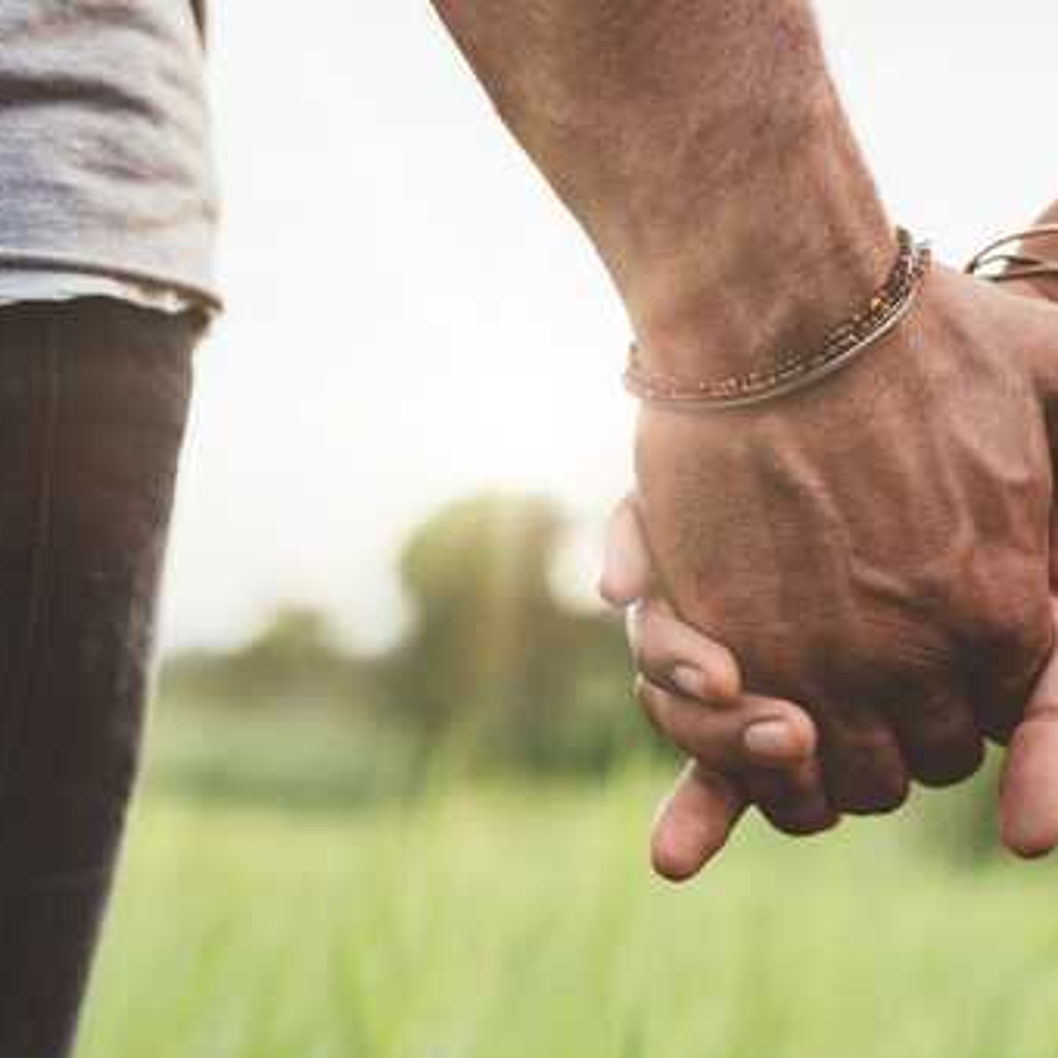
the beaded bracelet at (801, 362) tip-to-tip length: 7.0cm.
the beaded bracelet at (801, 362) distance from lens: 72.2cm.
